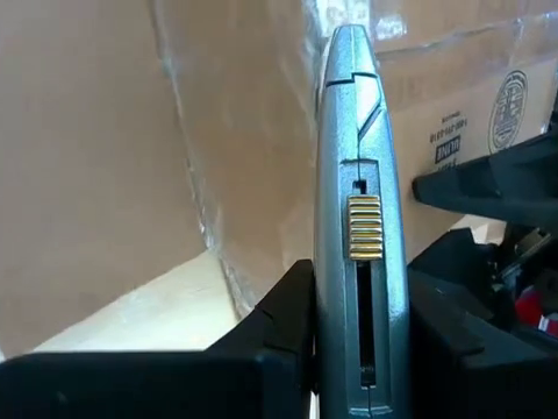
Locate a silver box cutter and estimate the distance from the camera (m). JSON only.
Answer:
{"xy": [356, 221], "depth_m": 0.075}

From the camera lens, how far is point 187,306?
22.7 centimetres

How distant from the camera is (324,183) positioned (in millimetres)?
81

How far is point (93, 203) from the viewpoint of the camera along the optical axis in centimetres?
17.7

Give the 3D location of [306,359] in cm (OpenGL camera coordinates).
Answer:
(0.5, -2.7, -6.7)

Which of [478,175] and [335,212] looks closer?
[335,212]

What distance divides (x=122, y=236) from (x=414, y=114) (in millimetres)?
151

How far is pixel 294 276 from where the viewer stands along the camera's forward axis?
9.0cm

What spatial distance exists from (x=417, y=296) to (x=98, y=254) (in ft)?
0.518

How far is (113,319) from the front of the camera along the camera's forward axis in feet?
0.653

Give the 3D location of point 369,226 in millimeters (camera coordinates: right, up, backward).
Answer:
(18, -3, -75)

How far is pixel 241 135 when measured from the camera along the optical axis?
16.9cm

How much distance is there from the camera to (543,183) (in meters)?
0.170

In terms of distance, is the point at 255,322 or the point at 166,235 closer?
the point at 255,322

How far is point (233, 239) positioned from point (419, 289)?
0.140m

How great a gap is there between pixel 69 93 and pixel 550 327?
28.2 cm

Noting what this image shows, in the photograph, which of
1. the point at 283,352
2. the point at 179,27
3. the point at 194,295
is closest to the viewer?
the point at 283,352

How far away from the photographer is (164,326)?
220 mm
